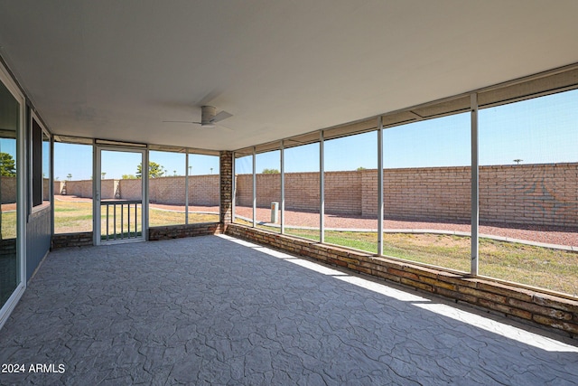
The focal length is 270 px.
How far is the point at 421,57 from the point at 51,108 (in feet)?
14.6

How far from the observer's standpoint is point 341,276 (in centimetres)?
392

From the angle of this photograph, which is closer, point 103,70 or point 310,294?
point 103,70

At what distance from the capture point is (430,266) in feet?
11.0

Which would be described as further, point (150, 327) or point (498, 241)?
point (498, 241)

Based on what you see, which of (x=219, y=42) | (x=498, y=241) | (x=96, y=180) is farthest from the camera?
(x=96, y=180)

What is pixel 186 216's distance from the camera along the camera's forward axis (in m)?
6.94

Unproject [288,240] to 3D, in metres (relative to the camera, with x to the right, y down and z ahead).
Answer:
(-0.01, 0.93, 5.34)

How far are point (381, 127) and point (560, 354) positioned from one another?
118 inches

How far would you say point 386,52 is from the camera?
2.12 meters

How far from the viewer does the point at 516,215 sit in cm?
314

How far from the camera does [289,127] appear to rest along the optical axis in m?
4.72

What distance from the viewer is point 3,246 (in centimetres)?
253

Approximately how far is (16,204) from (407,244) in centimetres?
545

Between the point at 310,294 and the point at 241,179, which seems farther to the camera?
the point at 241,179

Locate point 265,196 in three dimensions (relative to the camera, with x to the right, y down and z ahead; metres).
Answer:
(-0.60, 0.09, 7.06)

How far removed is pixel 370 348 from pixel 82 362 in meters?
2.14

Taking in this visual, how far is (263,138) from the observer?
5.68m

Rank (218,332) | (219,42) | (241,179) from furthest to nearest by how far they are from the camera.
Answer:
(241,179)
(218,332)
(219,42)

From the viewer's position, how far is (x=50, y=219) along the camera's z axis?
522 cm

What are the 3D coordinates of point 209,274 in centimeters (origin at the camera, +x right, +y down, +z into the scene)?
(-115, 118, 392)

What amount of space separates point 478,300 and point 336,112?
9.16ft

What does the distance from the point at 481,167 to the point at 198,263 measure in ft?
14.0
